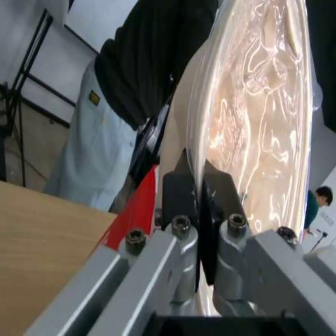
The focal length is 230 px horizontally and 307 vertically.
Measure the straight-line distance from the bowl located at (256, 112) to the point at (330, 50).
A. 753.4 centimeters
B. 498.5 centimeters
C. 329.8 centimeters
B

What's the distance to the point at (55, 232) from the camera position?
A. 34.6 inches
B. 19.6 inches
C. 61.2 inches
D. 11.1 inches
B

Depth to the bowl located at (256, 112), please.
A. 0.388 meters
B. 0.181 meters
B

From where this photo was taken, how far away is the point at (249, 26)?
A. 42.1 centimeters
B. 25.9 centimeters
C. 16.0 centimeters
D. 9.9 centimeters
C

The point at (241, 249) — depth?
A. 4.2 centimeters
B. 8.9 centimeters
B

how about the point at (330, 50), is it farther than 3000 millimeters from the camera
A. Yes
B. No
A

